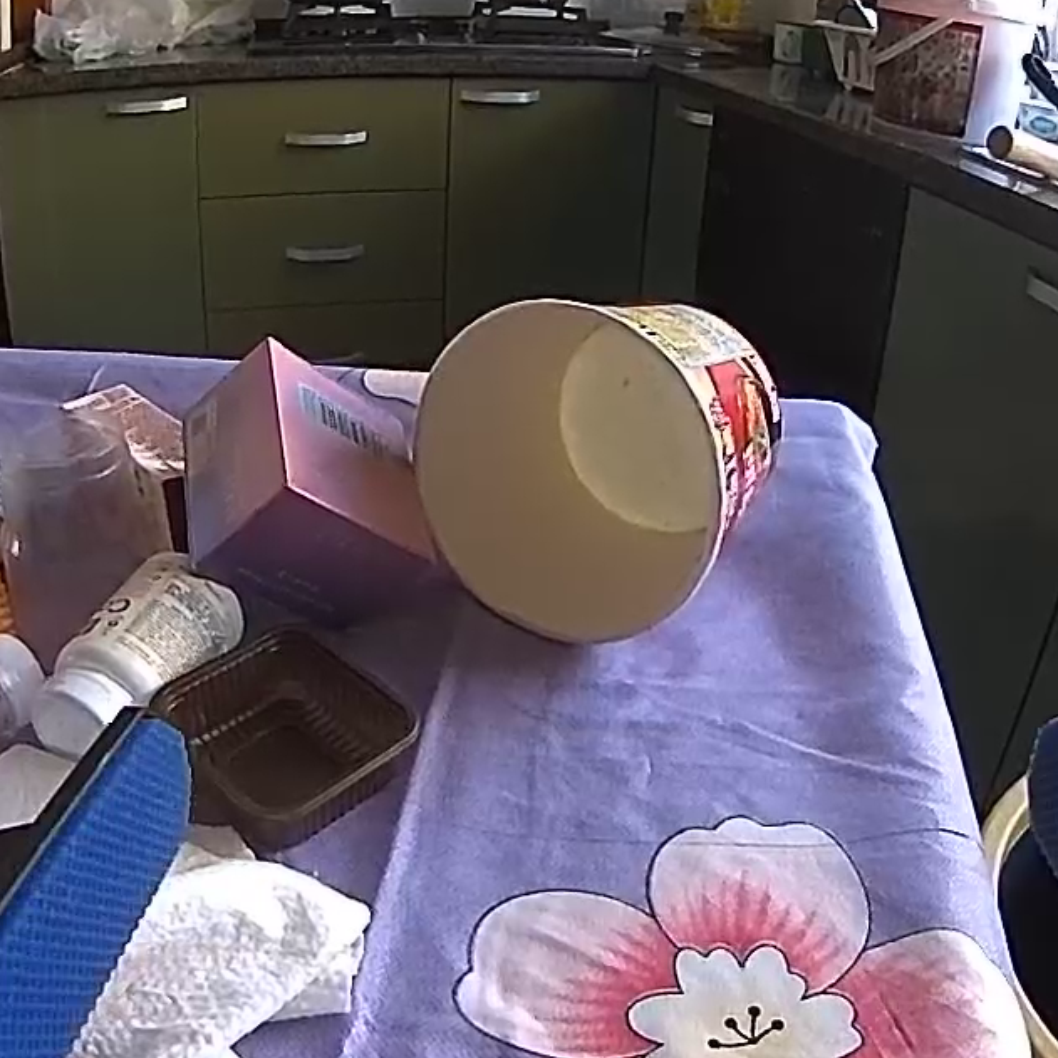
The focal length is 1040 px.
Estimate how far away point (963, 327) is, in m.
1.080
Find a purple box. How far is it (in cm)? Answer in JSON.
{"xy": [312, 492], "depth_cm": 34.2}
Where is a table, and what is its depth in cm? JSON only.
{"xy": [817, 669], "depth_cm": 39.1}
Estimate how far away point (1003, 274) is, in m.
1.002
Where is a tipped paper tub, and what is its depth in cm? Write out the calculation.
Pixel: (589, 475)
Endpoints: (578, 644), (596, 306)
Size in the image = √((596 − 578)² + (644 − 306)²) = 338 px
True size ≈ 12.7 cm
Depth = focal length × true size ÷ size in the image = 1040 × 12.7 ÷ 338 = 39.1 cm
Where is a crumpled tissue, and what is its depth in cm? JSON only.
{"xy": [220, 961], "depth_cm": 21.6}
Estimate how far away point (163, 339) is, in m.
1.874
